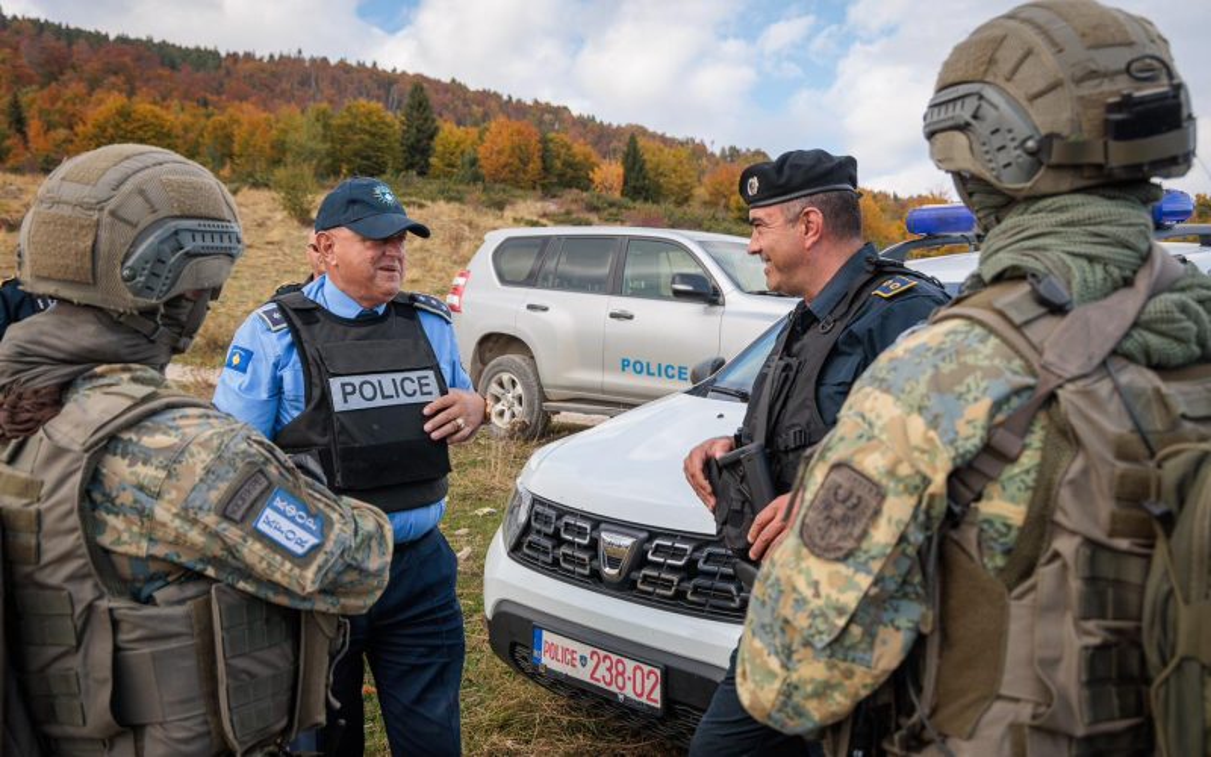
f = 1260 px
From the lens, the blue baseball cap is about 9.9 ft away.
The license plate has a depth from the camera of 10.1 ft.
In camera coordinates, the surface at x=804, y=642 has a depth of 6.3 ft.
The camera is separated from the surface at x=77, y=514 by 6.6 ft.
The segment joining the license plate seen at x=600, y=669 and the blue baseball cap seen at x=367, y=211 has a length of 4.1 ft.
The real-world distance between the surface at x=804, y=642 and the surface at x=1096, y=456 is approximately 1.7 ft.
